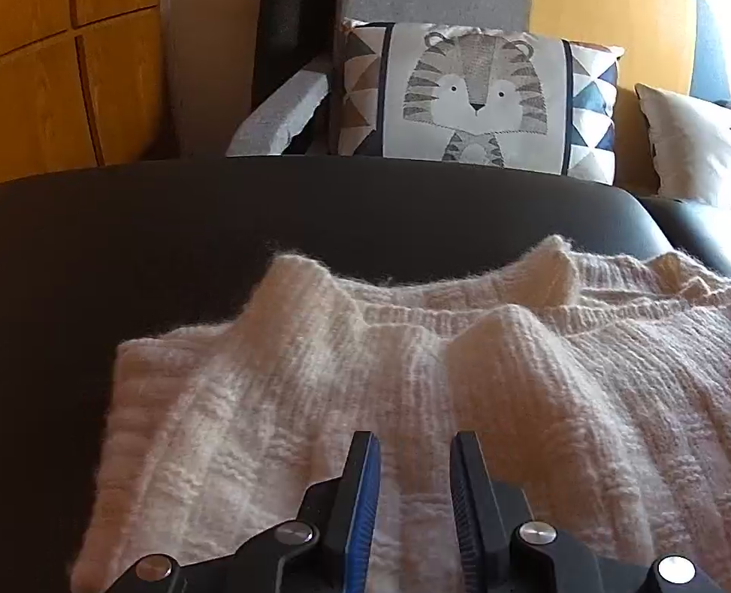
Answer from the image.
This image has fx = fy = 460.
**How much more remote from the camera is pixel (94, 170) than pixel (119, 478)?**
Close to 29.6cm.

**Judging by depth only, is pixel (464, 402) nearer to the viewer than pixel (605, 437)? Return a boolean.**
False

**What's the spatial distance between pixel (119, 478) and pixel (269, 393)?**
It's about 6.9cm.

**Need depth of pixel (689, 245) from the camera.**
The depth is 31.7cm.

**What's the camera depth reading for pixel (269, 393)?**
I'd estimate 17.4cm.

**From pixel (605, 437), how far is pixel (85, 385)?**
About 23.9cm.

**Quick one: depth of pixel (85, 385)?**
20.9cm or so.

